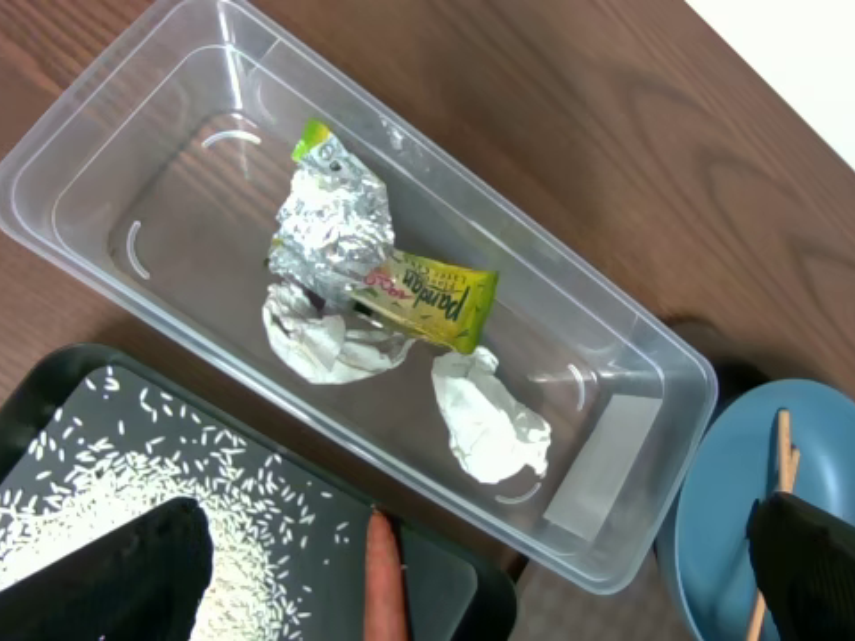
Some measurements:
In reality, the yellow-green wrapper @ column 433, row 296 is 7 centimetres wide.
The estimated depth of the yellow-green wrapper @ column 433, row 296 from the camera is 32 centimetres.
